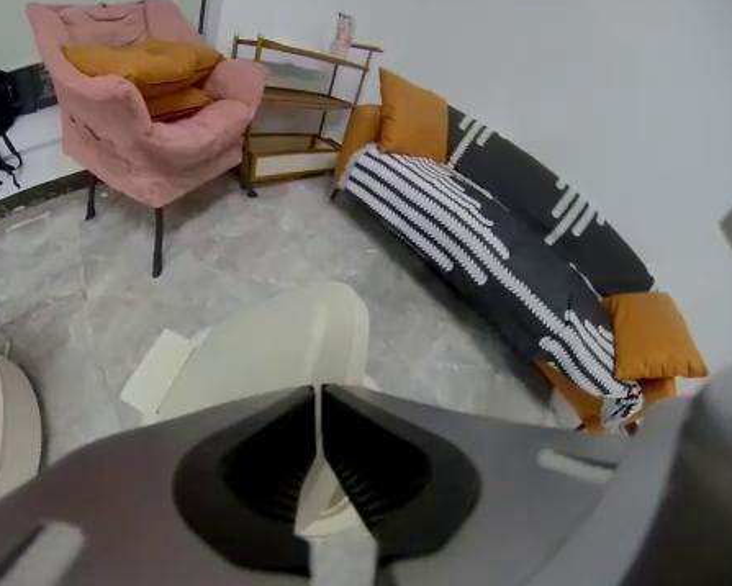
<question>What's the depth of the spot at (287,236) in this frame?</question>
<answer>About 0.998m.</answer>
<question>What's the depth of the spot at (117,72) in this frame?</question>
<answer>About 0.246m.</answer>
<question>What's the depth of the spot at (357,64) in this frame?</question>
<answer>About 0.991m.</answer>
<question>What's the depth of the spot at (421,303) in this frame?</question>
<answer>About 1.087m.</answer>
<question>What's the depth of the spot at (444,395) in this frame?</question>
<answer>About 0.860m.</answer>
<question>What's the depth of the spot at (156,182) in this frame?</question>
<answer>About 0.487m.</answer>
